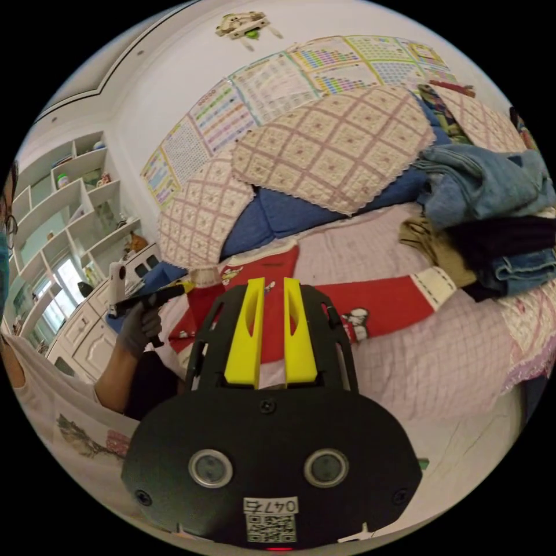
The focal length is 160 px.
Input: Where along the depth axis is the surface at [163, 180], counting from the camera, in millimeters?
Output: About 1029 mm.
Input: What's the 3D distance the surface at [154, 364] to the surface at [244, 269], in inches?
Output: roughly 17.4 in
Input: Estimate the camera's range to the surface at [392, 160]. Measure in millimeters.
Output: It's roughly 360 mm from the lens.
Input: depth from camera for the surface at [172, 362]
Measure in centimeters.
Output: The surface at [172, 362] sits about 35.7 cm away.
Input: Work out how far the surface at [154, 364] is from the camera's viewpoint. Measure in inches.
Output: 14.7 in, roughly.
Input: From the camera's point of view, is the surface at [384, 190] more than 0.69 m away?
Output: No
